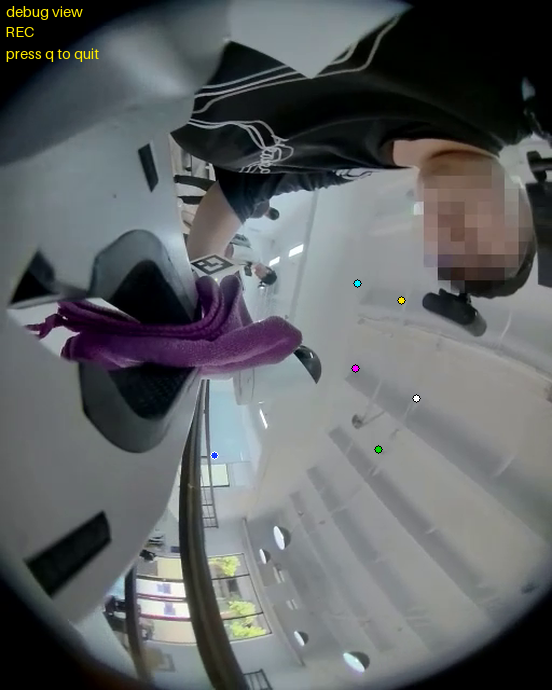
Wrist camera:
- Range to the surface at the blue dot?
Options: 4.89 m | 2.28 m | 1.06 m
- 4.89 m
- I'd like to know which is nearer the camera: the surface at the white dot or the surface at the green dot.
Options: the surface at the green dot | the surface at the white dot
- the surface at the white dot
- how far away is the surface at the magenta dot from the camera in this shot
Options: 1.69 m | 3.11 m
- 3.11 m
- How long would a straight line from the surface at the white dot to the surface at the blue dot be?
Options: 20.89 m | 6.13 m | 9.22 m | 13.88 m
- 6.13 m
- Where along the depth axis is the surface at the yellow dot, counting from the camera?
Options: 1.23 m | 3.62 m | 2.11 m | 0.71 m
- 2.11 m
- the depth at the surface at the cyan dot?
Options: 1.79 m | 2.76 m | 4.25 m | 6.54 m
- 2.76 m
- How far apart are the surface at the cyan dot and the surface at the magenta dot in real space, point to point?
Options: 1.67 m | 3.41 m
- 1.67 m
